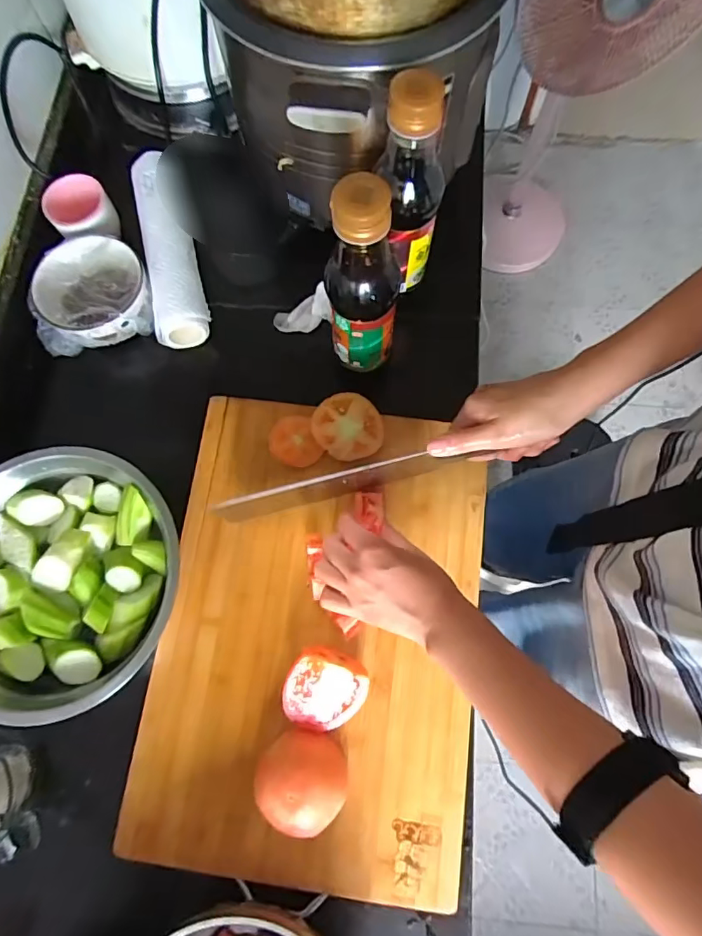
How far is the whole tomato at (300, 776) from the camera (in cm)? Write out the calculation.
Endpoints: (300, 728), (300, 839)
True size ≈ 9.3 cm
Apparent size = 839 - 728 = 111 px
Focal length ≈ 500 px
Distance from the camera = focal length × true size / apparent size = 500 × 9.3 / 111 = 41.9 cm
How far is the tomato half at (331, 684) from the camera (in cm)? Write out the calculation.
Endpoints: (282, 688), (369, 688)
True size ≈ 7.7 cm
Apparent size = 369 - 282 = 87 px
Distance from the camera = focal length × true size / apparent size = 500 × 7.7 / 87 = 44.3 cm
